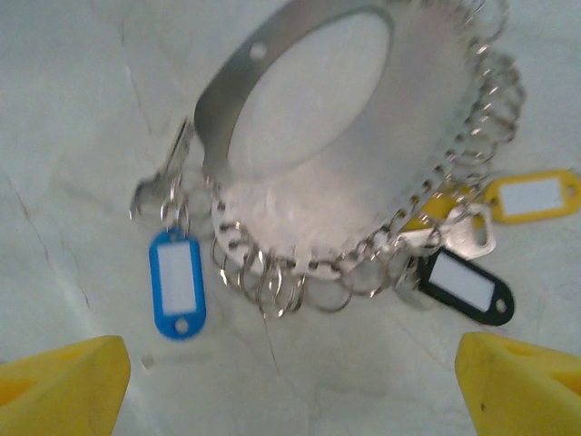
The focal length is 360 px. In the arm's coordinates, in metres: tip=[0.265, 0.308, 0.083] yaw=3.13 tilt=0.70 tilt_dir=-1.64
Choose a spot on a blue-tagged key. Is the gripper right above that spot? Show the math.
Blue-tagged key: pixel (174, 253)
Spot straight below the gripper: (284, 335)
Error right in the picture ≈ -0.049 m
Error up in the picture ≈ 0.035 m
Picture right, in the arm's axes = (cos(yaw), sin(yaw)) = (cos(3.13), sin(3.13)) = (-1.000, 0.012)
Picture up, in the arm's axes = (-sin(yaw), cos(yaw)) = (-0.012, -1.000)
Move = error right · picture right + error up · picture up = -0.049 · (-1.000, 0.012) + 0.035 · (-0.012, -1.000) = (0.049, -0.036) m
New position = tip + move = (0.265, 0.308) + (0.049, -0.036) = (0.314, 0.272) m
Length of the move = √(0.049² + (-0.036)²) = 0.061 m
Lined up (within 0.02 m)? 0.061 ≥ 0.02, so no
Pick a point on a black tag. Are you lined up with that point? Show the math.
Black tag: pixel (450, 279)
Spot straight below the gripper: (284, 335)
Error right in the picture ≈ 0.074 m
Error up in the picture ≈ 0.023 m
Picture right, in the arm's axes = (cos(yaw), sin(yaw)) = (cos(3.13), sin(3.13)) = (-1.000, 0.012)
Picture up, in the arm's axes = (-sin(yaw), cos(yaw)) = (-0.012, -1.000)
Move = error right · picture right + error up · picture up = 0.074 · (-1.000, 0.012) + 0.023 · (-0.012, -1.000) = (-0.074, -0.022) m
New position = tip + move = (0.265, 0.308) + (-0.074, -0.022) = (0.191, 0.286) m
Length of the move = √((-0.074)² + (-0.022)²) = 0.077 m
Lined up (within 0.02 m)? 0.077 ≥ 0.02, so no
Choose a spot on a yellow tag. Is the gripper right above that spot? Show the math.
Yellow tag: pixel (549, 194)
Spot straight below the gripper: (284, 335)
Error right in the picture ≈ 0.128 m
Error up in the picture ≈ 0.062 m
Picture right, in the arm's axes = (cos(yaw), sin(yaw)) = (cos(3.13), sin(3.13)) = (-1.000, 0.012)
Picture up, in the arm's axes = (-sin(yaw), cos(yaw)) = (-0.012, -1.000)
Move = error right · picture right + error up · picture up = 0.128 · (-1.000, 0.012) + 0.062 · (-0.012, -1.000) = (-0.129, -0.060) m
New position = tip + move = (0.265, 0.308) + (-0.129, -0.060) = (0.136, 0.248) m
Length of the move = √((-0.129)² + (-0.060)²) = 0.142 m
Lined up (within 0.02 m)? 0.142 ≥ 0.02, so no
